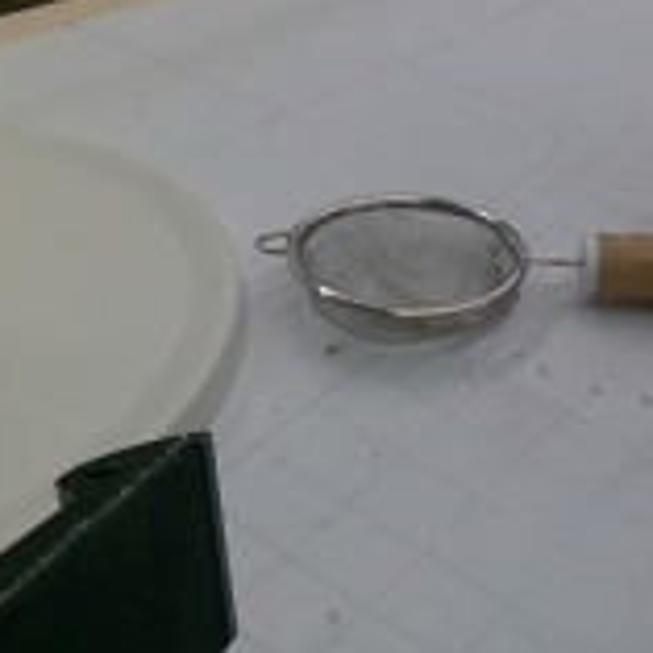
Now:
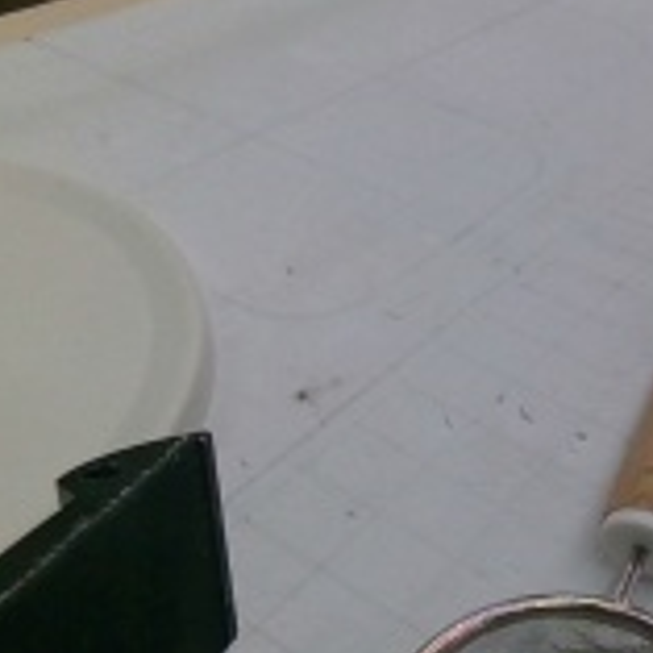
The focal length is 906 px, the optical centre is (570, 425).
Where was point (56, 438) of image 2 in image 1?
[107, 381]
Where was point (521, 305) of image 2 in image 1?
[540, 271]
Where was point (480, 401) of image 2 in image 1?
[499, 357]
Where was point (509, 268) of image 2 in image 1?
[528, 237]
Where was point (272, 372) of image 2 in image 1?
[302, 328]
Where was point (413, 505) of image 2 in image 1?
[435, 449]
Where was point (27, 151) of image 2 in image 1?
[70, 127]
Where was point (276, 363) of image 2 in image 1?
[306, 321]
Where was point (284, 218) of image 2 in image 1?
[314, 190]
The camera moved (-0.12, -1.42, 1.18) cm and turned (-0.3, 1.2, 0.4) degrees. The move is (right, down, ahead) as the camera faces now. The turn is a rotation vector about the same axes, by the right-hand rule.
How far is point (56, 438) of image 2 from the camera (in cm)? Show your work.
In image 1: (107, 381)
Lens distortion: small
With the camera's turn undone = (107, 381) rotated by (0.3, -1.2, -0.4) degrees = (82, 379)
Disparity in y = 379 - 438 = -59 px
Pixels from centre = 379 - 425 = -46 px
Depth = (focal length * move down - pixels from centre * move ahead) / disparity = (906 * (-1.42) - (-46) * 1.18) / (-59) = (-1286.52 - (-54.28)) / (-59) = -1232.24 / (-59) = 20.9 cm
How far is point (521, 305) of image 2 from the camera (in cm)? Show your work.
In image 1: (540, 271)
Lens distortion: small
With the camera's turn undone = (540, 271) rotated by (0.3, -1.2, -0.4) degrees = (520, 266)
Disparity in y = 266 - 305 = -39 px
Pixels from centre = 266 - 425 = -159 px
Depth = (focal length * move down - pixels from centre * move ahead) / disparity = (906 * (-1.42) - (-159) * 1.18) / (-39) = (-1286.52 - (-187.62)) / (-39) = -1098.9 / (-39) = 28.2 cm
